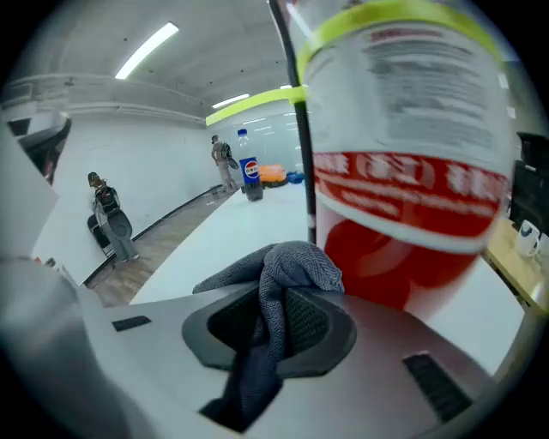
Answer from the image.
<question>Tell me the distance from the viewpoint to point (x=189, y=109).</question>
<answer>2.98 m</answer>
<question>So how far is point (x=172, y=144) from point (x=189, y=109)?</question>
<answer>1.29 m</answer>
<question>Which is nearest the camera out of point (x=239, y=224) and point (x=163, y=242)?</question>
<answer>point (x=239, y=224)</answer>
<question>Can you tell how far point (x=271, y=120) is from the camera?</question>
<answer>4.17 m</answer>
